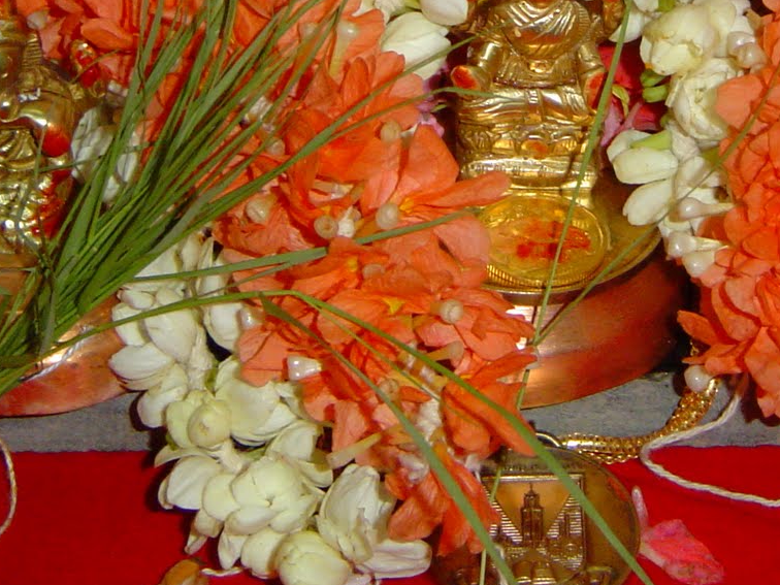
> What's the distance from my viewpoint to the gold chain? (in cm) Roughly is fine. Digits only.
50
